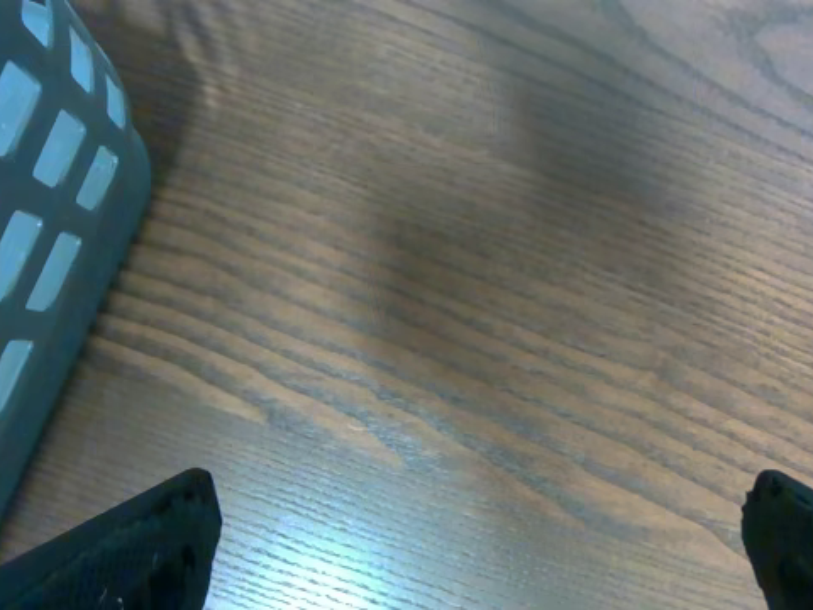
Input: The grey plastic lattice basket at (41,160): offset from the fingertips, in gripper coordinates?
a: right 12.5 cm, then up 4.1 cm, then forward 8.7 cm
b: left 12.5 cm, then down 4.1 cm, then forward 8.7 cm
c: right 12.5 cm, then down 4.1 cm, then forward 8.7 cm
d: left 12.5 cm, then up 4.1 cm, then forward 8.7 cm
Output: d
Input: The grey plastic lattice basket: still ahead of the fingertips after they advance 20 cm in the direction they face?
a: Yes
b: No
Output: b
